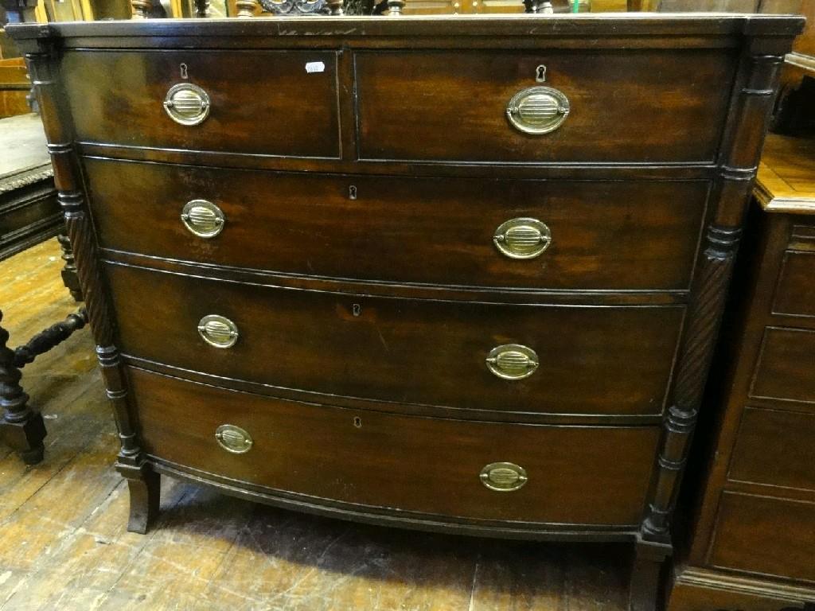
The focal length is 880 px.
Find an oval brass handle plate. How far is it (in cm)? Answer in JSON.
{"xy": [538, 110], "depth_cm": 124.0}
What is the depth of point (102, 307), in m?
1.57
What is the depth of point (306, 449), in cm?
157.0
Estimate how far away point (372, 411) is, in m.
1.50
